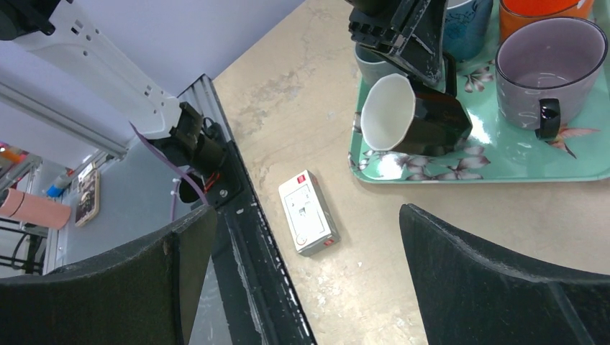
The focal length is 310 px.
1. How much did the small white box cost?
The photo can't show what the box cost.
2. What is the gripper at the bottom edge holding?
It isn't holding anything; its jaws are open and empty.
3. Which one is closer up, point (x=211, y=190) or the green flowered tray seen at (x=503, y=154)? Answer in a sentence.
Of point (x=211, y=190) and the green flowered tray seen at (x=503, y=154), the camera is closer to the green flowered tray seen at (x=503, y=154).
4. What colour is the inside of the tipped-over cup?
White or cream
